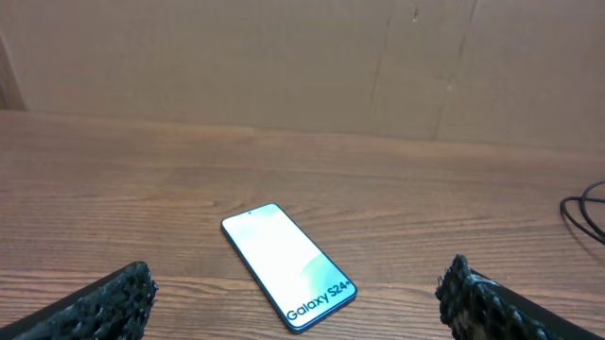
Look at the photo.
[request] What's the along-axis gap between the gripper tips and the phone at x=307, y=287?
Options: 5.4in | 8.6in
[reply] 5.4in
